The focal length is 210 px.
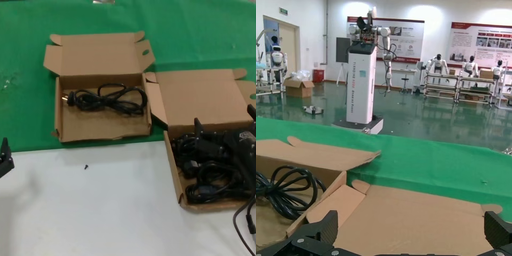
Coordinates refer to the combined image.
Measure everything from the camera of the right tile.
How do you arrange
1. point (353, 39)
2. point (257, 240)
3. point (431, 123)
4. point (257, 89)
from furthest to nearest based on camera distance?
point (257, 89) → point (431, 123) → point (353, 39) → point (257, 240)

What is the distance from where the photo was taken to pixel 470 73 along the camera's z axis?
6.11 metres

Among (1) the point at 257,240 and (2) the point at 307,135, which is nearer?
(1) the point at 257,240

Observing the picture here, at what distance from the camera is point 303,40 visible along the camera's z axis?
6623 millimetres

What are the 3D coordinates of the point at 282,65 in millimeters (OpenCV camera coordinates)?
(-2600, -1585, 5449)

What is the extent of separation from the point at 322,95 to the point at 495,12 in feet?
17.44

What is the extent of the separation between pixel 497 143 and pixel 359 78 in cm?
239.1

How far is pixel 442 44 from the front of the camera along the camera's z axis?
20.381 feet

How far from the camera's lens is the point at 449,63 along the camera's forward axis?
6291 millimetres

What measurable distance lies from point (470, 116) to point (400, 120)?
1798mm

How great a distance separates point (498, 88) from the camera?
19.455 feet

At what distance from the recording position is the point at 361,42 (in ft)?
8.41

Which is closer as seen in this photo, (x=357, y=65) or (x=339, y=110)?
(x=357, y=65)

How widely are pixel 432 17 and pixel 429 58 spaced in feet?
3.74

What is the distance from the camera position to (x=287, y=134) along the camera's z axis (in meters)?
0.74

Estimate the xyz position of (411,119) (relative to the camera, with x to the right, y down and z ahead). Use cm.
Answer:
(55.7, -16.2, 412.4)

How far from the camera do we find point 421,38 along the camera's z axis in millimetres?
6260
